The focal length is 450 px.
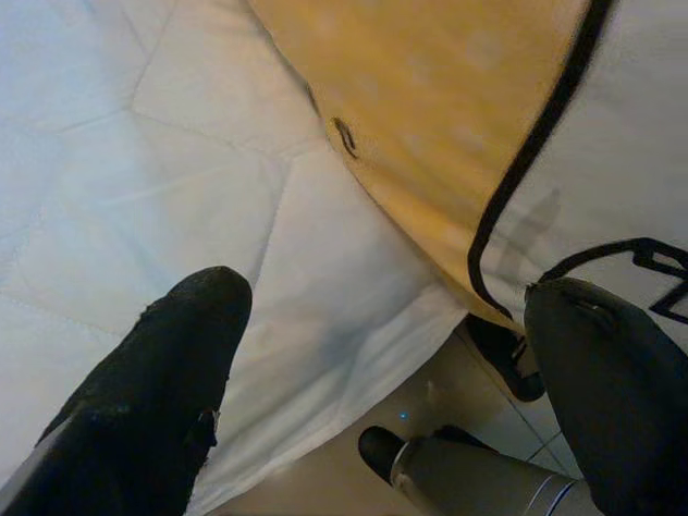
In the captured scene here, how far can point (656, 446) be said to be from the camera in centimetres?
6.1

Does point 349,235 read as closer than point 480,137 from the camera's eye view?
No

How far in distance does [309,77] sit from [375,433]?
643mm

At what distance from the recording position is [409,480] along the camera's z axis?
0.534 metres

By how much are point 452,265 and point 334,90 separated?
103mm

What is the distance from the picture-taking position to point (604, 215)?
0.150 m

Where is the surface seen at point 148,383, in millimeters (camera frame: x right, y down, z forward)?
(-28, 18, 62)

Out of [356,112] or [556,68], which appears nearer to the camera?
[556,68]

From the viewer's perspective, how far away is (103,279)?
0.218 meters

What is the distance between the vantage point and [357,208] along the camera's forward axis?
9.65 inches

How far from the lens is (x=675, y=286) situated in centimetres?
15.0

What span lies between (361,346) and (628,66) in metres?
0.214

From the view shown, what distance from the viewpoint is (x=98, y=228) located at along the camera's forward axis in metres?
0.223

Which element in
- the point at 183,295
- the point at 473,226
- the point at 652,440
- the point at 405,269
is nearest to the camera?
the point at 652,440

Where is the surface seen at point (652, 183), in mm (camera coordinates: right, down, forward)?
(92, -22, 131)

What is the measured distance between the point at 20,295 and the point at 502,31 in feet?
0.766

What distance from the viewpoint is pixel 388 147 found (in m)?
0.202

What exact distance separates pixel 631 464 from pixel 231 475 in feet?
0.842

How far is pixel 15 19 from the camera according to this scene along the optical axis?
0.262 m

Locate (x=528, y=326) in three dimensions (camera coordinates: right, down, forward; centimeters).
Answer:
(4.2, 1.6, 10.1)

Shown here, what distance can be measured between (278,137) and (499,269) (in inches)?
5.32

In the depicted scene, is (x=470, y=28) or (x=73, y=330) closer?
(x=470, y=28)

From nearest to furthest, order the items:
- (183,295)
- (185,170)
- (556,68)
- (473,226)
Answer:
(183,295) → (556,68) → (473,226) → (185,170)
